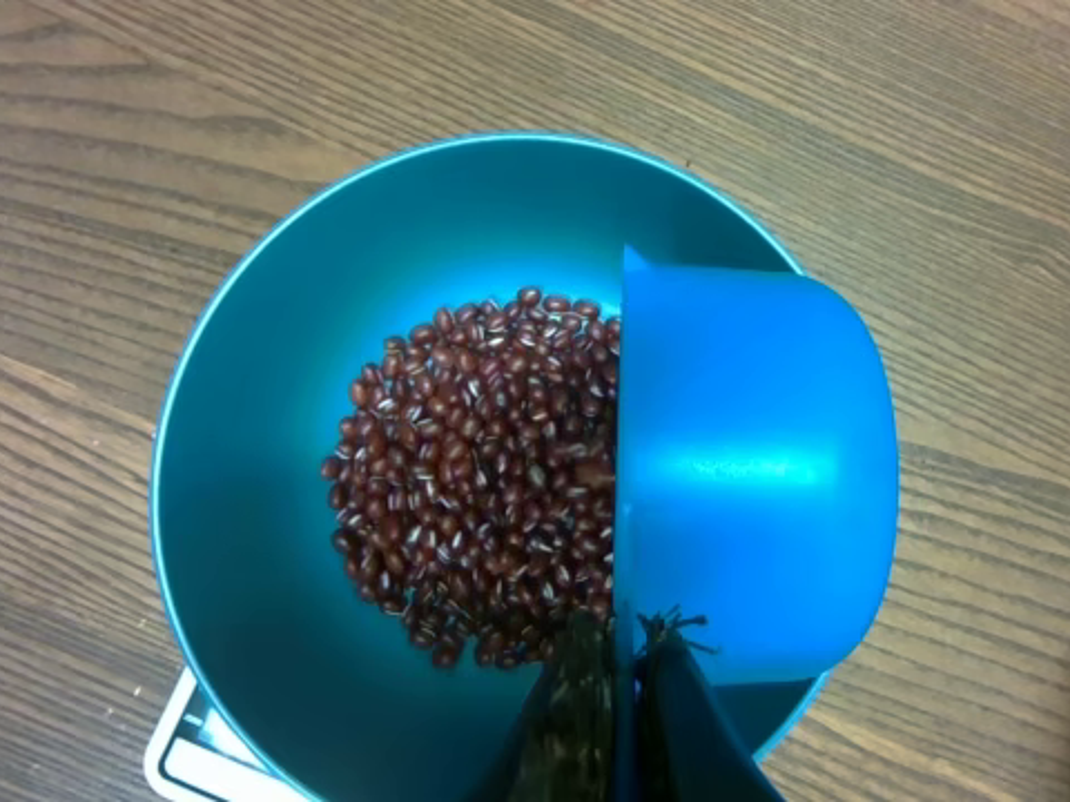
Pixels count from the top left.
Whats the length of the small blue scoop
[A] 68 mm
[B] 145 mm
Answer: A
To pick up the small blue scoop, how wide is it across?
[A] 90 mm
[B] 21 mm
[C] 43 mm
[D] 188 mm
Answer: C
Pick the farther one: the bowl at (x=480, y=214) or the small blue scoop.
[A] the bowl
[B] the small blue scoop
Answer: A
